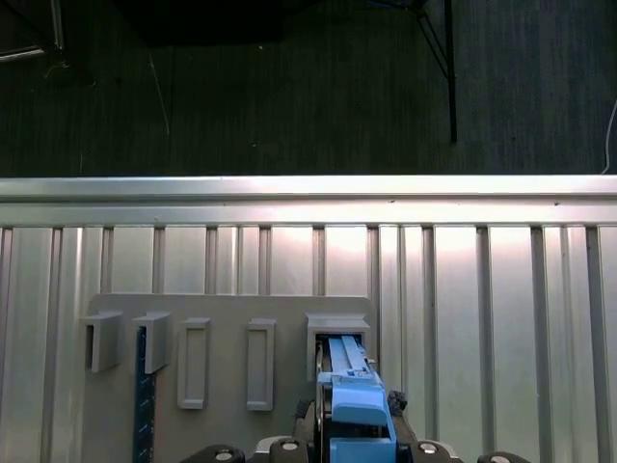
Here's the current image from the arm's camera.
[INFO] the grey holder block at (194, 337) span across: 21 mm.
